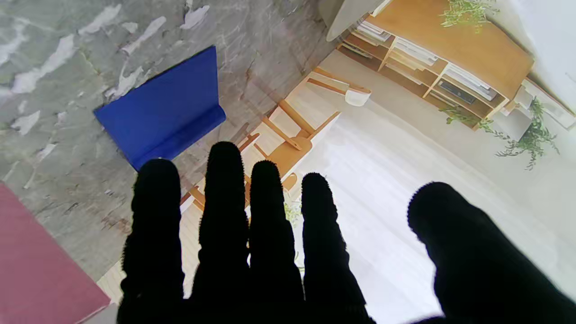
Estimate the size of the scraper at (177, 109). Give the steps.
Actual span ≈ 11.1 cm
Edges: (116, 144), (217, 87)
Span in the image = sqrt((217 - 116)^2 + (144 - 87)^2) = 116 px
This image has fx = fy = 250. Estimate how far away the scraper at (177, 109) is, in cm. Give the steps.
Depth = focal length * actual span / span in the image = 250 * 11.1 / 116 = 23.9 cm
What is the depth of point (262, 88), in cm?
40.1
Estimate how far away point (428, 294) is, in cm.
40.3
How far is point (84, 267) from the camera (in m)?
0.37
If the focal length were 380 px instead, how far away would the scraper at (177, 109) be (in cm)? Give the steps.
Depth = focal length * actual span / span in the image = 380 * 11.1 / 116 = 36.4 cm
